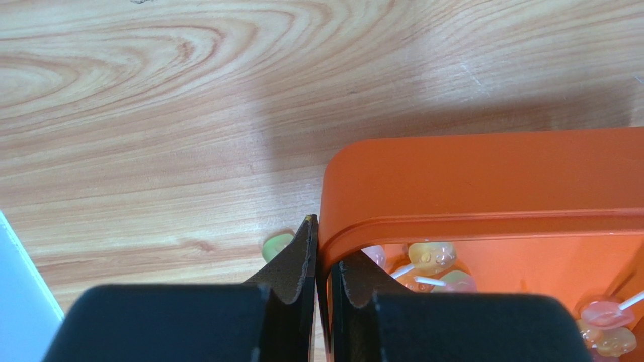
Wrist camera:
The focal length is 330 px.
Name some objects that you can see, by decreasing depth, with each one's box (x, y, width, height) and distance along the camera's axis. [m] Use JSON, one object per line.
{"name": "lollipop", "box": [596, 327, 41, 30], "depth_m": 0.191}
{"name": "lollipop", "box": [399, 242, 57, 34], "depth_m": 0.173}

